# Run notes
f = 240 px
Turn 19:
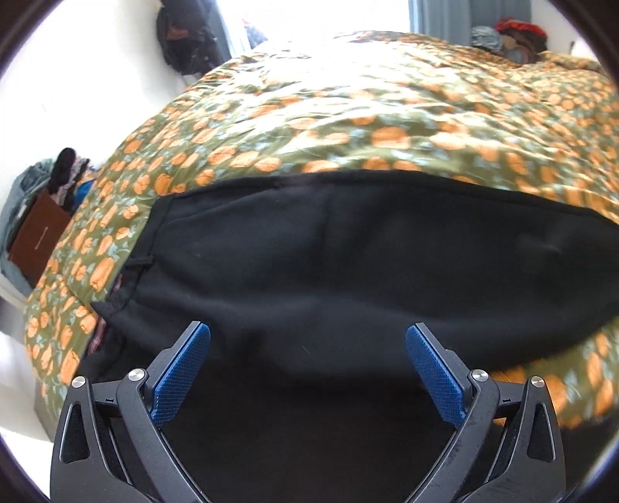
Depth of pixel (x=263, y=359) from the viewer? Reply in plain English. The depth of pixel (x=263, y=359) is 13.0 centimeters.
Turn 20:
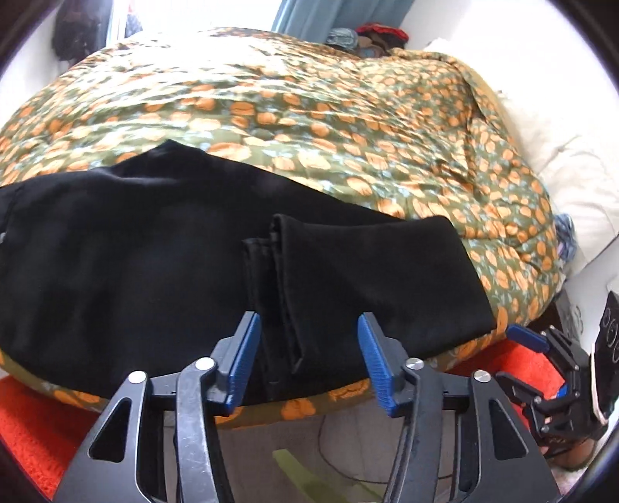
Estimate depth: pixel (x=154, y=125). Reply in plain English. The camera is separated from pixel (x=154, y=125) by 26.5 centimeters.
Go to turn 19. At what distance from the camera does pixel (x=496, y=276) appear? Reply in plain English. In camera coordinates, pixel (x=496, y=276) has a depth of 12.3 centimeters.
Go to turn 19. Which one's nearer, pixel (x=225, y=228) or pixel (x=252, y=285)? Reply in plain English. Comparing pixel (x=225, y=228) and pixel (x=252, y=285), the smaller distance from the camera belongs to pixel (x=252, y=285).
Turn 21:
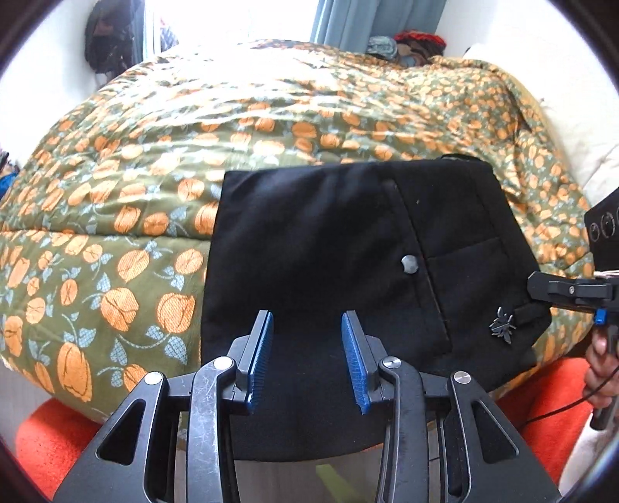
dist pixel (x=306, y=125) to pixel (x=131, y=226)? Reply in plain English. Going straight from pixel (x=306, y=125) to pixel (x=131, y=226) covers 32.7 centimeters.
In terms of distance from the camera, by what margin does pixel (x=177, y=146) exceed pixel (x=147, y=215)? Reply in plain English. Pixel (x=177, y=146) is farther from the camera than pixel (x=147, y=215) by 8.0 centimeters.
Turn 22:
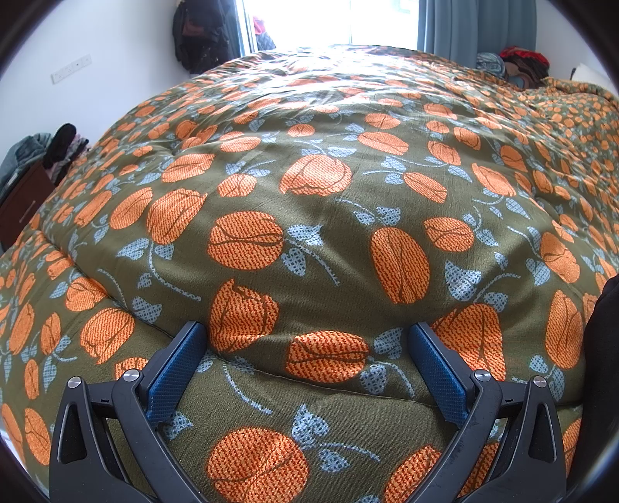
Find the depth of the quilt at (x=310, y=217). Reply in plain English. The picture puts the quilt at (x=310, y=217) at a depth of 12.0 centimeters.
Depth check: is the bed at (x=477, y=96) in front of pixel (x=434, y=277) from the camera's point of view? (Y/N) N
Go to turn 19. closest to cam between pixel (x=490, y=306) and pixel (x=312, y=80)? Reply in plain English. Depth-wise, of pixel (x=490, y=306) and pixel (x=312, y=80), the nearer is pixel (x=490, y=306).
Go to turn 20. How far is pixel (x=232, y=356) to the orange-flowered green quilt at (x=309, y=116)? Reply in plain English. The distance from pixel (x=232, y=356) to the orange-flowered green quilt at (x=309, y=116) is 45.8 centimeters.
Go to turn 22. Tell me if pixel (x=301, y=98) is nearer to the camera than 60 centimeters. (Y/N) Y
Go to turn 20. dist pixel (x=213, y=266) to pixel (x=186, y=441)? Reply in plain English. Pixel (x=213, y=266) and pixel (x=186, y=441) sit about 15.7 centimeters from each other.
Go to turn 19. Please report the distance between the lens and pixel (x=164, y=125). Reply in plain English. The camera is separated from pixel (x=164, y=125) by 47.1 centimeters.
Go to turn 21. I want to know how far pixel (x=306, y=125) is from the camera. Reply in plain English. The camera depth at pixel (x=306, y=125) is 38.2 centimeters.
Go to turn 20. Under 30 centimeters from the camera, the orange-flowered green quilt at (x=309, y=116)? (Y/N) N
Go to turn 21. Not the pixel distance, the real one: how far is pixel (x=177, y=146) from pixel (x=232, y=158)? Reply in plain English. The direct distance between pixel (x=177, y=146) and pixel (x=232, y=158) works out to 10.2 centimeters.
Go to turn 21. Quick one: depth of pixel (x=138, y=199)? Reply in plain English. The estimated depth of pixel (x=138, y=199) from the camera is 22.9 centimeters.
